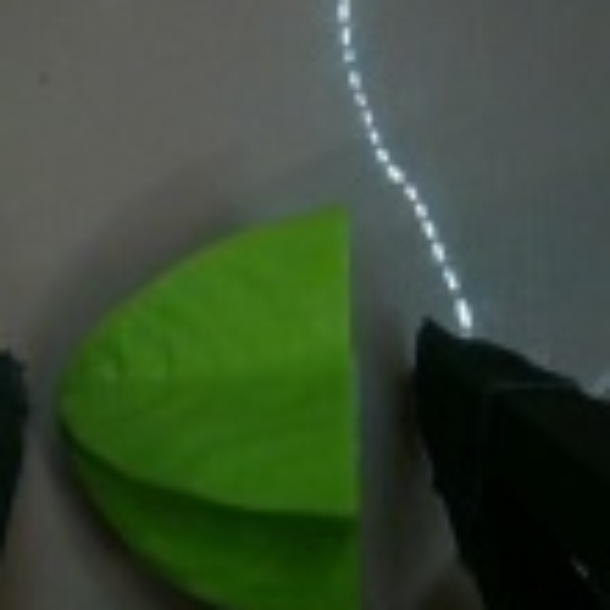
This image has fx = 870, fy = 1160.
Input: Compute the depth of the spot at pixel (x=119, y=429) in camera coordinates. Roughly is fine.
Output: Maybe 13 centimeters.
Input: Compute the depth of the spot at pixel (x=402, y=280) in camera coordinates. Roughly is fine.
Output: Maybe 16 centimeters.
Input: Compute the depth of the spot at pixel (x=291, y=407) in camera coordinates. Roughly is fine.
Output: Maybe 12 centimeters.
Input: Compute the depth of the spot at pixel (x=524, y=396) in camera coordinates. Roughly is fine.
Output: Maybe 12 centimeters.
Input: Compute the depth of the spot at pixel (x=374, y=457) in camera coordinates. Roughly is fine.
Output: Maybe 16 centimeters.
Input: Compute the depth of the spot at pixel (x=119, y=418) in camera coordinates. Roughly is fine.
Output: Maybe 13 centimeters.
